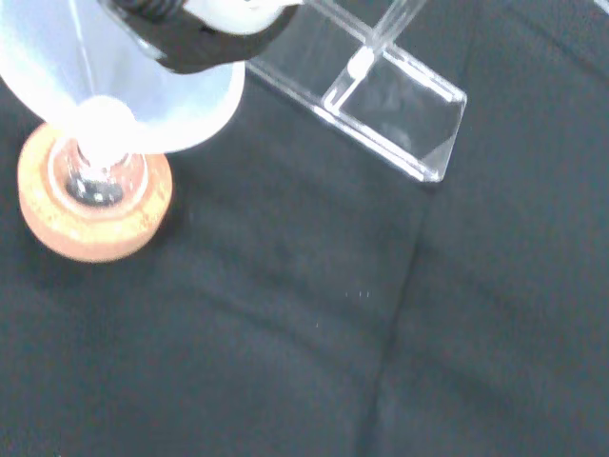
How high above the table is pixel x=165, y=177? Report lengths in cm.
approx. 2.9 centimeters
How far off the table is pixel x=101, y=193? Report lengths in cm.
approx. 3.6 centimeters
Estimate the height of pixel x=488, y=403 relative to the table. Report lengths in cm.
approx. 0.0 centimeters
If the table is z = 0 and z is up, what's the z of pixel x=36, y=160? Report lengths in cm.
approx. 3.0 centimeters
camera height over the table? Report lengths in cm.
approx. 33.4 centimeters
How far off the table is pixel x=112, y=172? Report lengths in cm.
approx. 5.1 centimeters
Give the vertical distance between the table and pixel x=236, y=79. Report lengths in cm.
approx. 15.4 centimeters
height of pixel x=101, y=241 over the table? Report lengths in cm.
approx. 2.6 centimeters
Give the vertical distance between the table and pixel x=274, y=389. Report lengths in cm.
approx. 0.0 centimeters
